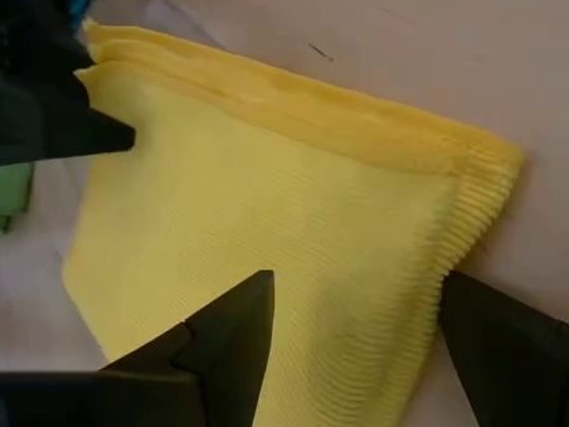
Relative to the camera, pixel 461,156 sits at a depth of 4 inches.
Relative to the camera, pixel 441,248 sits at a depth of 4 inches.
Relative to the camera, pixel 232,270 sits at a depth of 6 inches.
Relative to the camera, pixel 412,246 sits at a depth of 4 inches.
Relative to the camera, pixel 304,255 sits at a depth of 5 inches.
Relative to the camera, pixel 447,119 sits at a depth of 4 inches.
